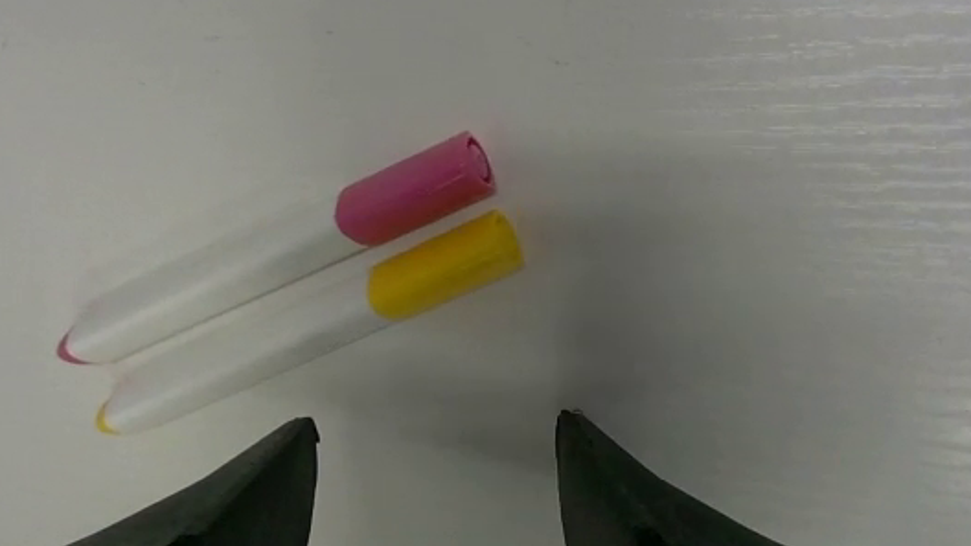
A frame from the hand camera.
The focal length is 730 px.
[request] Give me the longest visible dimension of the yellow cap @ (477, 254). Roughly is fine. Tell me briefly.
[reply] 3 cm.
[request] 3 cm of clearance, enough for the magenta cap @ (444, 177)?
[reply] Yes
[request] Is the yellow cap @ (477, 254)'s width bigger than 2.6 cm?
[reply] No
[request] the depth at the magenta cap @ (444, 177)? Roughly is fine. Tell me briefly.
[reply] The magenta cap @ (444, 177) sits about 13 cm away.
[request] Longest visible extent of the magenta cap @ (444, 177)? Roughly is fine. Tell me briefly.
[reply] Roughly 3 cm at its longest.
